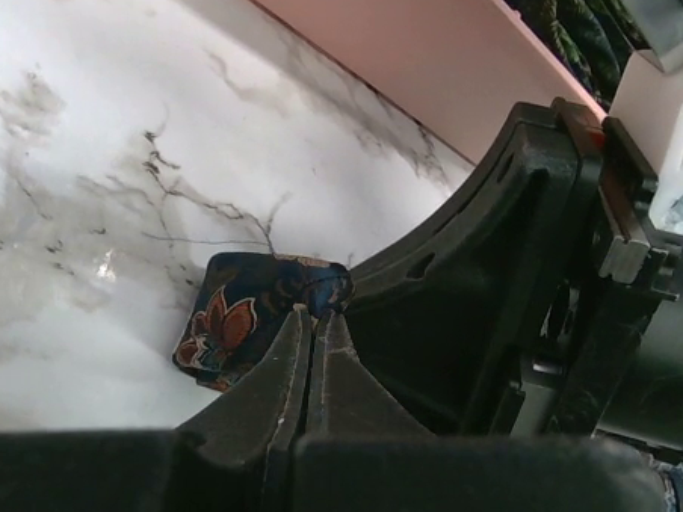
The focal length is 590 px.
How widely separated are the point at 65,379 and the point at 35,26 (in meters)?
0.10

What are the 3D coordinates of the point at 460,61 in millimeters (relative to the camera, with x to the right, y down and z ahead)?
(42, -69, 209)

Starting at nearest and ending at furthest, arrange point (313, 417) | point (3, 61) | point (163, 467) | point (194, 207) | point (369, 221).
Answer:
point (163, 467) → point (313, 417) → point (3, 61) → point (194, 207) → point (369, 221)

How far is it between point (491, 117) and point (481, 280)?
4.68 inches

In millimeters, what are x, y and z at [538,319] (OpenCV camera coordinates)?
(47, 15, 140)

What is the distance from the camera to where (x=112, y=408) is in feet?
0.60

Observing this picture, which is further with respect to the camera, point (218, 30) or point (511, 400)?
point (218, 30)

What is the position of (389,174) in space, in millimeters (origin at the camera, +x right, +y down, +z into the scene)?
(21, -36, 262)

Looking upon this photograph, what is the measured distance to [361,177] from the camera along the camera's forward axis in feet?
0.82

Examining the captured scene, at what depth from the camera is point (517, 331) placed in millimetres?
142

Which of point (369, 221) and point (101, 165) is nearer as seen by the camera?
point (101, 165)

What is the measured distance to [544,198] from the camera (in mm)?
126

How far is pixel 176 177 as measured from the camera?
0.20m

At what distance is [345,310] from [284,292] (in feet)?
0.07

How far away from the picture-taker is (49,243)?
17.1 centimetres

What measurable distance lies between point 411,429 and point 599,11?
22.3cm

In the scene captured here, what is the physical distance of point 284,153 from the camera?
226 millimetres

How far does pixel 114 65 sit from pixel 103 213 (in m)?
0.05

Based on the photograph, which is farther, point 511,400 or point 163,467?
point 511,400

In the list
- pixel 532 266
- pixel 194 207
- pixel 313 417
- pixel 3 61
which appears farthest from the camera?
pixel 194 207

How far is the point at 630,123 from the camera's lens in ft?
0.47

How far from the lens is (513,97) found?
8.73 inches

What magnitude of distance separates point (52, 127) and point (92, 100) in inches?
0.61
